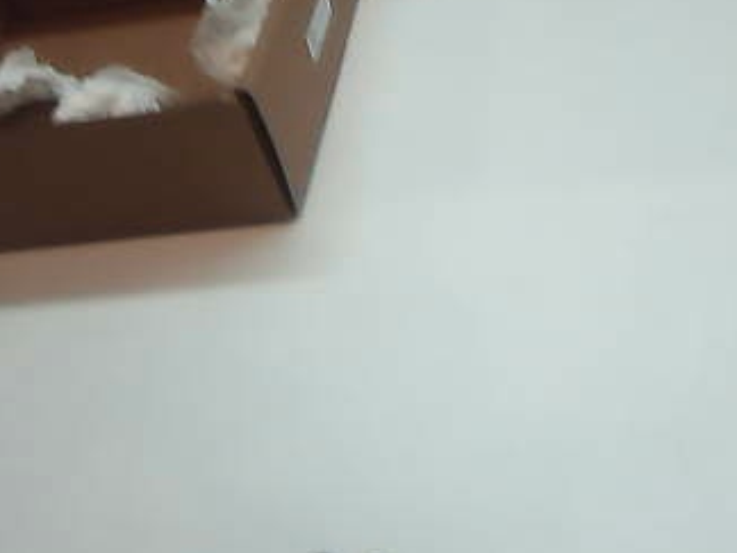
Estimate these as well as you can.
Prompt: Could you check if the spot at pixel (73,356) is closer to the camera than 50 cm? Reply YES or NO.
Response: YES

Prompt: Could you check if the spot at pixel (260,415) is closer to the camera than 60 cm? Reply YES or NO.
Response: YES

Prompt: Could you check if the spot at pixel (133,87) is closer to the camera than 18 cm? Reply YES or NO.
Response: NO

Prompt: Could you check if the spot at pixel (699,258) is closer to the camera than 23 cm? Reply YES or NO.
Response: NO

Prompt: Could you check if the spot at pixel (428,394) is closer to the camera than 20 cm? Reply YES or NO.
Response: NO

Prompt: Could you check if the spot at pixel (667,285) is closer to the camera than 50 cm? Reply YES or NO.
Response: YES

